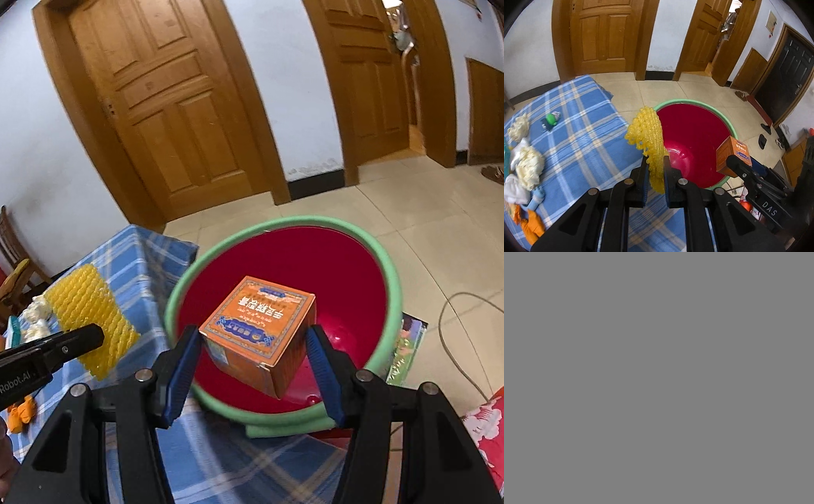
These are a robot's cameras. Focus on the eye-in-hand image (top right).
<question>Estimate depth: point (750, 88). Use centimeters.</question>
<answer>183.6 centimeters.</answer>
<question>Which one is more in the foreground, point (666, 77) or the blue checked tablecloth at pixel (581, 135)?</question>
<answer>The blue checked tablecloth at pixel (581, 135).</answer>
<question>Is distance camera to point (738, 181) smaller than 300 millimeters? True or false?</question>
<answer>False.</answer>
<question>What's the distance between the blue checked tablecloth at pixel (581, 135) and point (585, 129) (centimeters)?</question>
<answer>1.5 centimeters.</answer>
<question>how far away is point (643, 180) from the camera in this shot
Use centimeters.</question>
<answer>7.9 centimeters.</answer>
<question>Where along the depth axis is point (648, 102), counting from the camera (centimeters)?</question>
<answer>109.0 centimeters.</answer>
